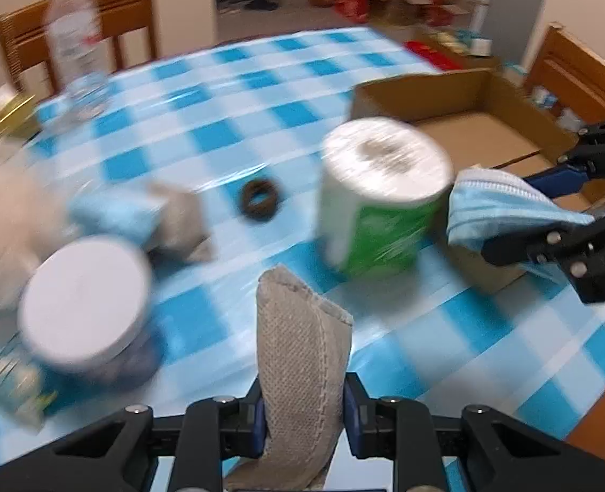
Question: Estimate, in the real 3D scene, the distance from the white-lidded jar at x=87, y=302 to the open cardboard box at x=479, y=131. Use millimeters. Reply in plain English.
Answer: The distance of the white-lidded jar at x=87, y=302 from the open cardboard box at x=479, y=131 is about 502 mm.

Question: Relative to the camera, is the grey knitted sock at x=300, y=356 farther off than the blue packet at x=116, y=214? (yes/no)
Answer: no

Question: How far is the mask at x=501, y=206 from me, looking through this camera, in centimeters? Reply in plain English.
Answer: Relative to the camera, the mask at x=501, y=206 sits at a depth of 17.9 cm.

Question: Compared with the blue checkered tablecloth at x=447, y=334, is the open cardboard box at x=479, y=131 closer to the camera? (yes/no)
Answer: no

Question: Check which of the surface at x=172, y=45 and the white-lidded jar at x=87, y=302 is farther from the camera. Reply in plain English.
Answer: Out of the surface at x=172, y=45 and the white-lidded jar at x=87, y=302, the one further from the camera is the surface at x=172, y=45.

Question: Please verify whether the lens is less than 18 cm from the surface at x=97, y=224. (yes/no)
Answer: no

